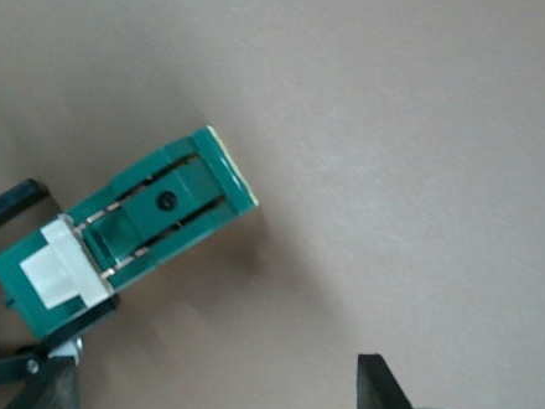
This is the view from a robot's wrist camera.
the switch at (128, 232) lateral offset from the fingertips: 4 centimeters to the left
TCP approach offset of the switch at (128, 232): 5 centimeters
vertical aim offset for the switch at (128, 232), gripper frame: 4 centimeters up
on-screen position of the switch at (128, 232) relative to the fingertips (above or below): above
